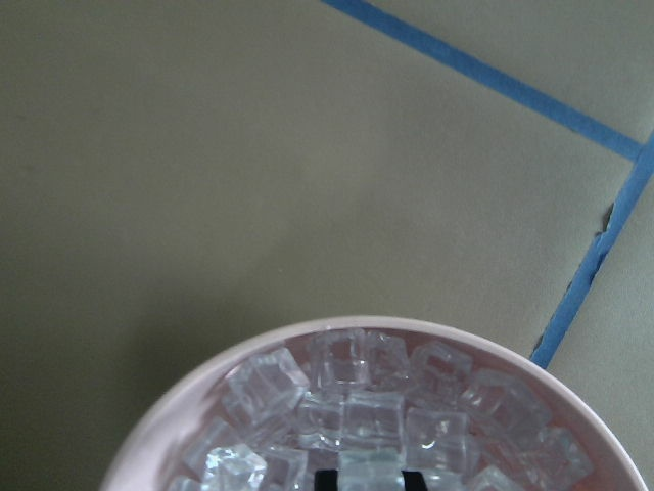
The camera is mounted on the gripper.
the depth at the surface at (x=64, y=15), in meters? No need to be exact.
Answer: 0.26 m
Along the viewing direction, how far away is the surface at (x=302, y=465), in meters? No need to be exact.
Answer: 0.20 m
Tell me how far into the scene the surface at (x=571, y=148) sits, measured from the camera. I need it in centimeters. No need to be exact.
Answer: 25 cm
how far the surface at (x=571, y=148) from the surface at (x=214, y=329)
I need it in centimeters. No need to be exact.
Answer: 21 cm
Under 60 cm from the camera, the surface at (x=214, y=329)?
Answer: yes
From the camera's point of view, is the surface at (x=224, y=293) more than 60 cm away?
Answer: no
